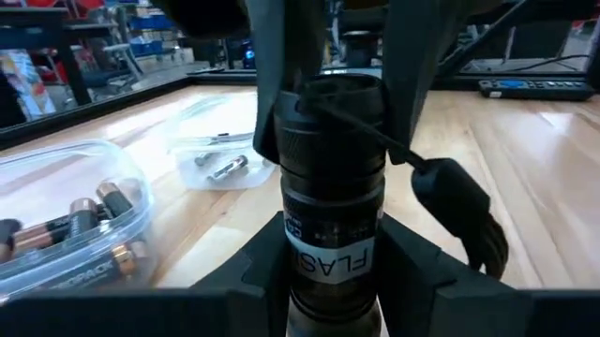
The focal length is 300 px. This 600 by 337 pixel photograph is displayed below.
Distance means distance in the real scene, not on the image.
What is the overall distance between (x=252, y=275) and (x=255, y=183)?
190mm

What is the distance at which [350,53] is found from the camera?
54.4 centimetres

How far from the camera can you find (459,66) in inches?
19.18

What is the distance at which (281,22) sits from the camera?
8.6 cm

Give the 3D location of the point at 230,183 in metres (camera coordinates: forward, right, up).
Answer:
(0.247, -0.059, -0.009)

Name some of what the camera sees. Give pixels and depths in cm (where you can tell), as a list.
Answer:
- thin black cord (397, 149)
- clear plastic tub (69, 215)
- dark strap (465, 215): 6.6 cm
- black flashlight (334, 202): 7.3 cm

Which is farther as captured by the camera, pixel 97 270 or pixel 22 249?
pixel 22 249

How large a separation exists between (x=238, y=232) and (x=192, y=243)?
0.094 ft

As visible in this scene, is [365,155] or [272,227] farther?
[272,227]

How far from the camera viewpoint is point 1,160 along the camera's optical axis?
0.32m

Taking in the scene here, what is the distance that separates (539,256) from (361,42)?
0.46m

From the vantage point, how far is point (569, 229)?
18.1 cm

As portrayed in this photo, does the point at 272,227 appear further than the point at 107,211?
No

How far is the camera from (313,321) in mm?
86

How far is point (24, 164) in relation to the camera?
1.013 feet

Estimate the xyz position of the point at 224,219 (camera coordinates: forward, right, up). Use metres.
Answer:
(0.209, -0.054, -0.033)

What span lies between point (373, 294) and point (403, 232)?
21mm

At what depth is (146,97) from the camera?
0.54m
